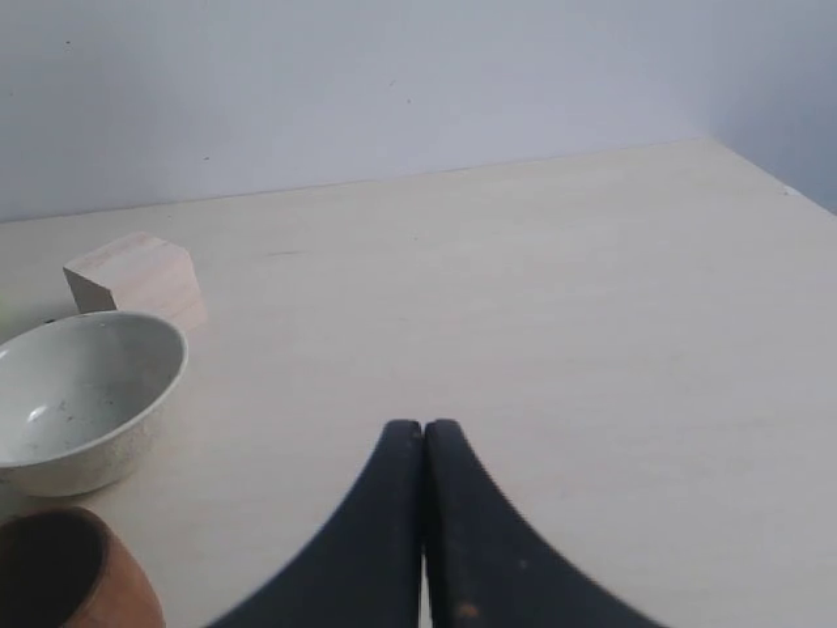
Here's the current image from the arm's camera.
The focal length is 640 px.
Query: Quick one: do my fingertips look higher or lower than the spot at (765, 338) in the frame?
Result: lower
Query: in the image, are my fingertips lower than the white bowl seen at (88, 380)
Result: yes
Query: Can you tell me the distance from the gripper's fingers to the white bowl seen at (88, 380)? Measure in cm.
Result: ~34.5 centimeters
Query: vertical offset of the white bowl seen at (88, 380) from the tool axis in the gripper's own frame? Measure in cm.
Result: down 11.8 centimeters
